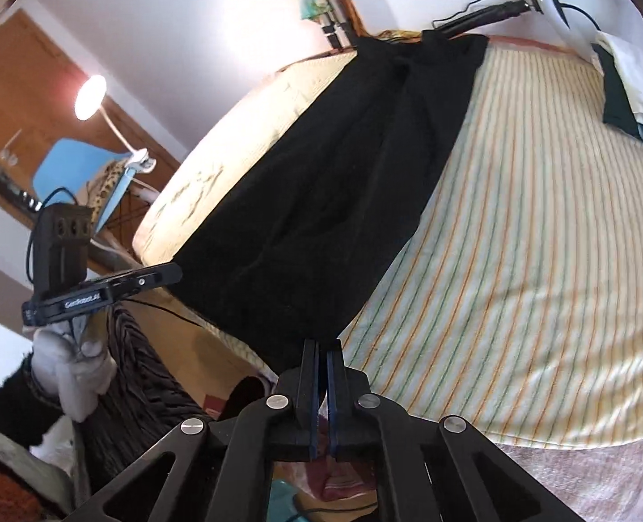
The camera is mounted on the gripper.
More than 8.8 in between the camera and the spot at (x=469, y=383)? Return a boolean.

false

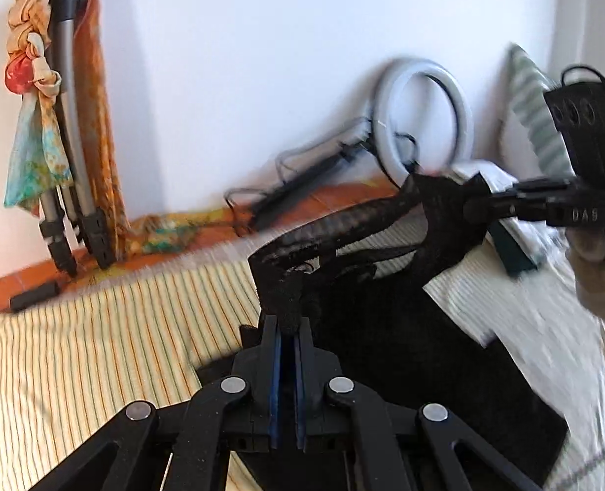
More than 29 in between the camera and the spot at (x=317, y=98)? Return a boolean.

false

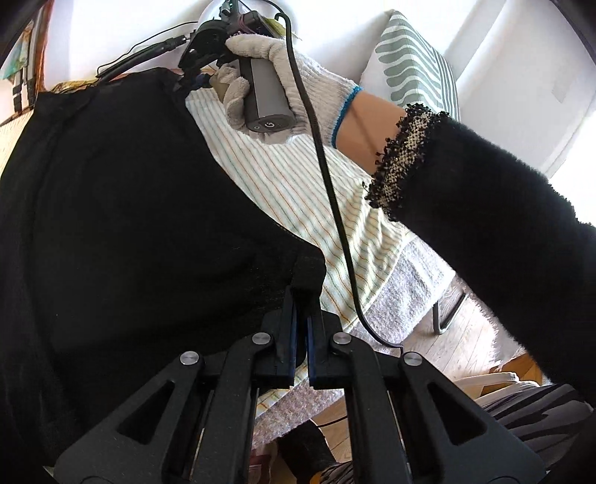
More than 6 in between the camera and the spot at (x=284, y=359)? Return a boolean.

false

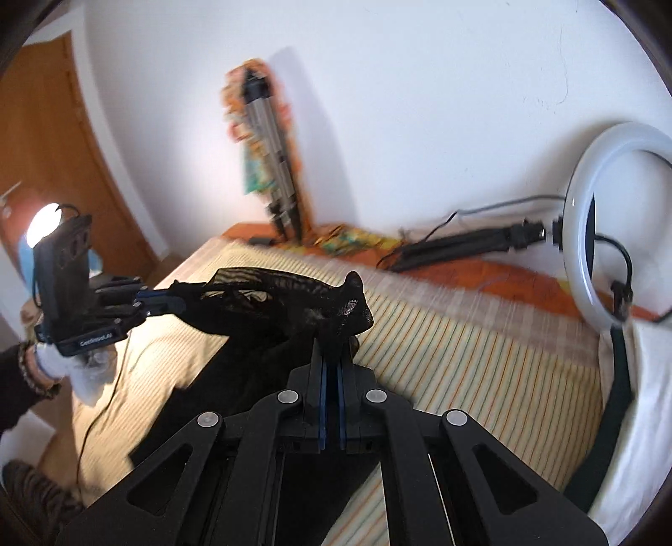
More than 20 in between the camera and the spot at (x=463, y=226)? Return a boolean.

false

